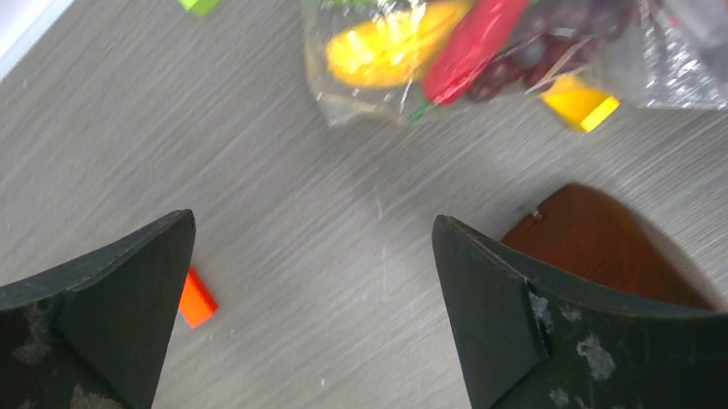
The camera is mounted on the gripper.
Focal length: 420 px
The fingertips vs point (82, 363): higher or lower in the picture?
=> Higher.
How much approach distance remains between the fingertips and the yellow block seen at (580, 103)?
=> 14.2 centimeters.
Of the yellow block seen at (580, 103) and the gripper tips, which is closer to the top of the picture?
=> The yellow block seen at (580, 103).
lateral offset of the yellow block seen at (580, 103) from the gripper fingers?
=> 18.5 centimeters to the right.
